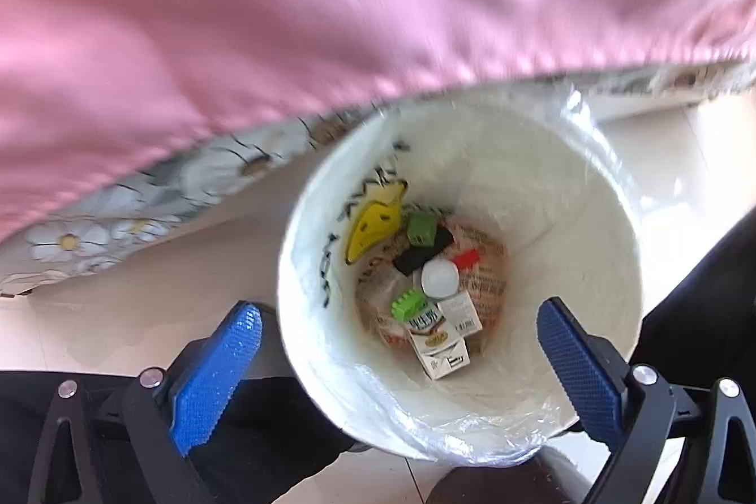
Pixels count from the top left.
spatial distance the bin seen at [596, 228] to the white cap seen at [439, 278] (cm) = 22.3
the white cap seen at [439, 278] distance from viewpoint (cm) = 42.3
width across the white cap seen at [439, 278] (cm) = 4.9
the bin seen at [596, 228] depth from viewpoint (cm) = 24.0
